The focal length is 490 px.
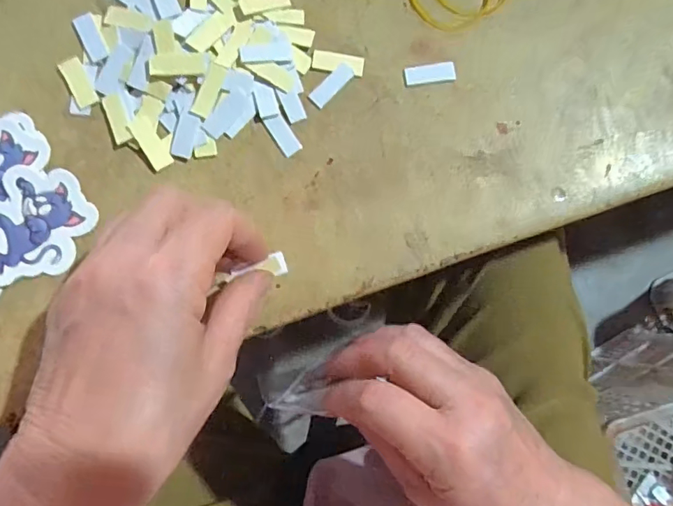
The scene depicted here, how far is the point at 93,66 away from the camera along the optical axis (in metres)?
0.263

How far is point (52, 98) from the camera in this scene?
0.260m

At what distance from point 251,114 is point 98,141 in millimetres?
83

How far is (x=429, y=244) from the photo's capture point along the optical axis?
26.3 centimetres

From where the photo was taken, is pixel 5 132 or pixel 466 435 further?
pixel 5 132

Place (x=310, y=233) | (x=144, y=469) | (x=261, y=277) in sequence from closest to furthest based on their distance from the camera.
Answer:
(x=144, y=469) < (x=261, y=277) < (x=310, y=233)

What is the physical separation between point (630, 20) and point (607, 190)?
10.4 cm

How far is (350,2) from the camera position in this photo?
278 mm

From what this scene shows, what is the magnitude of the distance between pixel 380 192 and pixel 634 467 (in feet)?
2.044

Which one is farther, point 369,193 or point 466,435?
point 369,193

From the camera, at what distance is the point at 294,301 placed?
25.6 centimetres

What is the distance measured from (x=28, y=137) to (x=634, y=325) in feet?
3.553

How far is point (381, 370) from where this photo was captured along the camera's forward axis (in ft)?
0.779

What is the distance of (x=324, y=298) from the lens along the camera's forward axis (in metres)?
0.257

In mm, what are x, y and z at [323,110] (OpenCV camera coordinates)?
(-7, -78, 269)

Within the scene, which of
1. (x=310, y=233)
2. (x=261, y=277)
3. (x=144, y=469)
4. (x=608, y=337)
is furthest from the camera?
(x=608, y=337)

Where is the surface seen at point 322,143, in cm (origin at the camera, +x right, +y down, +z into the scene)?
(-0.8, -6.0, 26.7)

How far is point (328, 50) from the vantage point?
27.3 cm

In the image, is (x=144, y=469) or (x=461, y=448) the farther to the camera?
(x=461, y=448)

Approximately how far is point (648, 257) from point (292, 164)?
95.2 cm

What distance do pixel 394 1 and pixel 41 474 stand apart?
280 mm

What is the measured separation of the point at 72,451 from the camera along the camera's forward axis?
16.4 centimetres

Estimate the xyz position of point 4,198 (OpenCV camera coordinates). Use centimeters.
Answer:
(-16.8, -2.8, 24.7)
